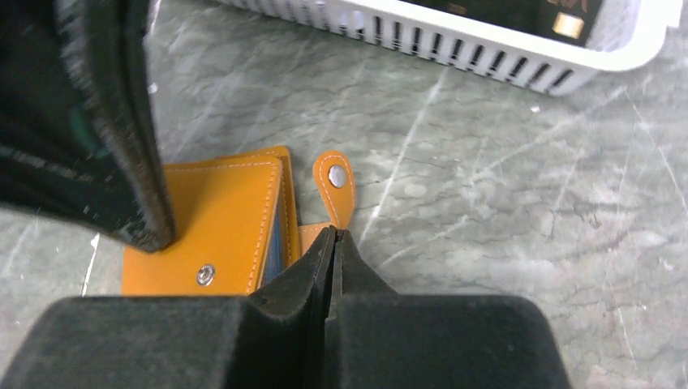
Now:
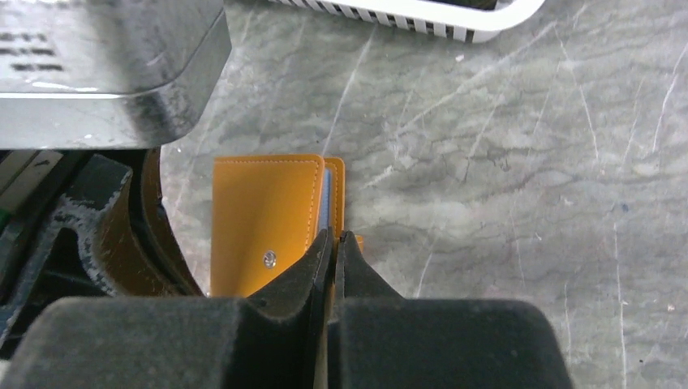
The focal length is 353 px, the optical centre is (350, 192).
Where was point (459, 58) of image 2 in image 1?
[535, 110]
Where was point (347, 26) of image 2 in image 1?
[415, 66]
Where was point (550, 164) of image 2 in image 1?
[642, 223]
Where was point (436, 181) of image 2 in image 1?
[519, 235]
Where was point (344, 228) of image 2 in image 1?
[408, 287]
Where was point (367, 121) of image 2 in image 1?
[438, 164]
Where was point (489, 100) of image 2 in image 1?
[570, 152]
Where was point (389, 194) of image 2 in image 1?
[465, 247]
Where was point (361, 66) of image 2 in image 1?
[430, 106]
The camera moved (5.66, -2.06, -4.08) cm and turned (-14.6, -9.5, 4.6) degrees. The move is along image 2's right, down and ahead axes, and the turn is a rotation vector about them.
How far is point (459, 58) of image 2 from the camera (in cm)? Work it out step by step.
Same point in image 1: (535, 110)
Lens distortion: small
With the camera's turn undone = (535, 110) rotated by (14.6, 9.5, -4.6) degrees = (632, -32)
Disparity in x = 632 − 459 = 173 px
Pixels from centre = 632 − 350 = 282 px
Depth = (focal length × move right − pixels from centre × move ahead) ÷ disparity = (353 × 5.66 − 282 × (-4.08)) ÷ 173 = (1997.98 − (-1150.56)) ÷ 173 = 3148.54 ÷ 173 = 18.2 cm
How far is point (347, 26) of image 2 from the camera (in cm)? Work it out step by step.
Same point in image 1: (415, 66)
Lens distortion: small
With the camera's turn undone = (415, 66) rotated by (14.6, 9.5, -4.6) degrees = (476, -67)
Disparity in x = 476 − 347 = 129 px
Pixels from centre = 476 − 350 = 126 px
Depth = (focal length × move right − pixels from centre × move ahead) ÷ disparity = (353 × 5.66 − 126 × (-4.08)) ÷ 129 = (1997.98 − (-514.08)) ÷ 129 = 2512.06 ÷ 129 = 19.5 cm
